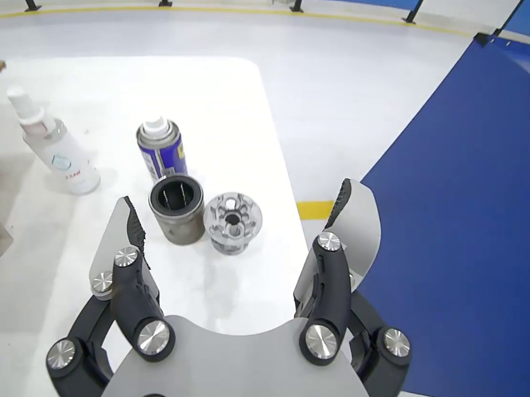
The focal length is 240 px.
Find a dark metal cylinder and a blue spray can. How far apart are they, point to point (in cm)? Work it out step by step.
Dark metal cylinder: at (177, 214), depth ≈ 20.9 cm
Blue spray can: at (162, 146), depth ≈ 22.5 cm
Gap across the image ≈ 6.6 cm
Depth gap = 22.5 - 20.9 = 1.6 cm
Total distance = sqrt(gap across the image^2 + depth gap^2) = sqrt(6.6^2 + 1.6^2) = 6.8 cm
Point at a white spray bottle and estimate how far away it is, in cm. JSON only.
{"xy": [55, 148], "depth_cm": 23.5}
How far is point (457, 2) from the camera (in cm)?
225.4
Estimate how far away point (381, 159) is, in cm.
69.8
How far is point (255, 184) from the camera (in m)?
0.321
